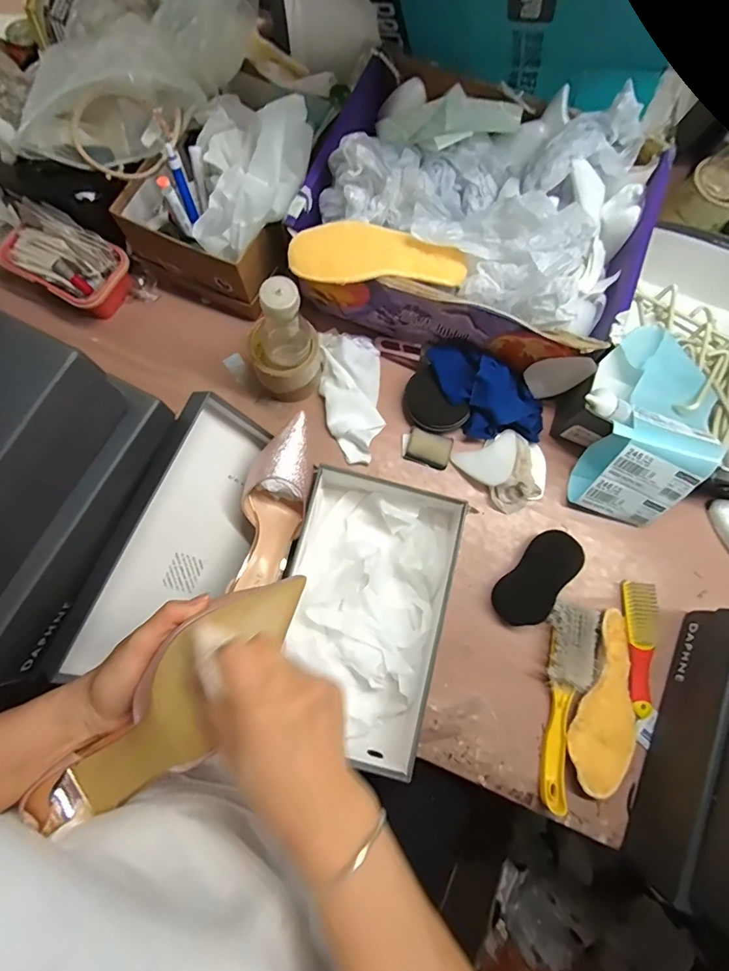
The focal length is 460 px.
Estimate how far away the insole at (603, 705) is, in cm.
54.3
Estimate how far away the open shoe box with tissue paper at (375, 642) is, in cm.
53.7
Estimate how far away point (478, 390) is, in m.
0.569
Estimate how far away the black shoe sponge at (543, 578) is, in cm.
57.4
